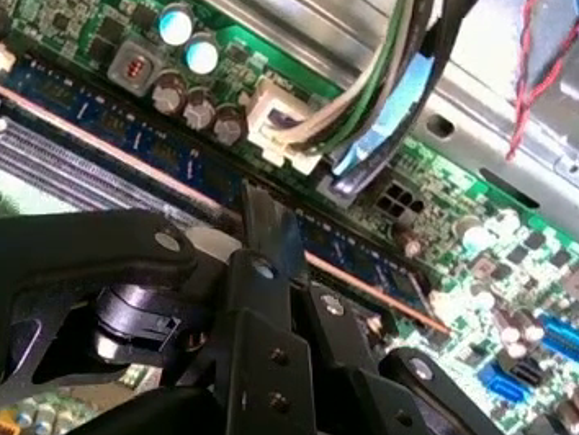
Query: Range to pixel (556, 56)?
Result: 19.6 cm
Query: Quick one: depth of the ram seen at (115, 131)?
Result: 15.6 cm
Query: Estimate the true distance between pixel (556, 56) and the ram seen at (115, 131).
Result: 12.8 cm
